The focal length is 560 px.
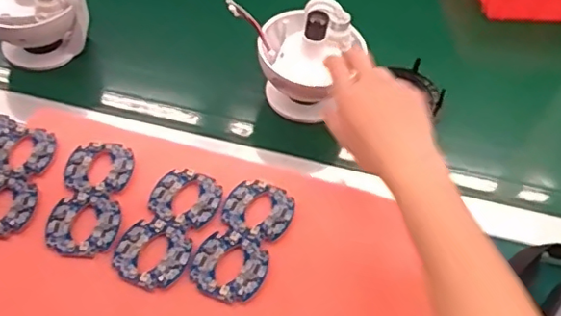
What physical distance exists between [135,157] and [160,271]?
133mm

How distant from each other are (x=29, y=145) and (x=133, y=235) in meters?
0.155

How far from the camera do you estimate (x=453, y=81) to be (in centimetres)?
101.8

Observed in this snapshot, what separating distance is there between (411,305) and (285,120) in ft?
0.882

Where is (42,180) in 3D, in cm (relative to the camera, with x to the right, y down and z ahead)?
(-23.2, 2.2, 54.1)

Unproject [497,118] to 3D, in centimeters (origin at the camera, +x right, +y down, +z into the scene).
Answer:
(39.8, -7.3, 104.4)

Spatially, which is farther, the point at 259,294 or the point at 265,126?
the point at 265,126

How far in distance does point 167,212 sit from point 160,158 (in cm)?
6.8

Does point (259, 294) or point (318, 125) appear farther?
point (318, 125)

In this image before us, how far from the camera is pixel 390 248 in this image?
0.510 meters

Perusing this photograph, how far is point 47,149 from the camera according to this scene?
1.852ft

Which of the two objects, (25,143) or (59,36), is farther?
(59,36)

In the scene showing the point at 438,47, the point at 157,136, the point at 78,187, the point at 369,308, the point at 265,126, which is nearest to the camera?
the point at 369,308

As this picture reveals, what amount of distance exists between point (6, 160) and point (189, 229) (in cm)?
20.0

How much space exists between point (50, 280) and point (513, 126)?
2.816 feet

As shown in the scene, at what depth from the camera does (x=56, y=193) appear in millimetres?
533

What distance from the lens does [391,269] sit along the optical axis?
49.6 centimetres

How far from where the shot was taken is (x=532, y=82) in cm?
97.1

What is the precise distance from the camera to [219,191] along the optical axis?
0.548 metres

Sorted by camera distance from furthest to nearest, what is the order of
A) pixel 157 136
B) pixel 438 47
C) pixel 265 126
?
pixel 438 47
pixel 265 126
pixel 157 136

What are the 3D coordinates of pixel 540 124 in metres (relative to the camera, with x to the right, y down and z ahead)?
(0.466, -0.059, 1.019)

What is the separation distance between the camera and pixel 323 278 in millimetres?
492

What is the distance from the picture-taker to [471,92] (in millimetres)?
1024
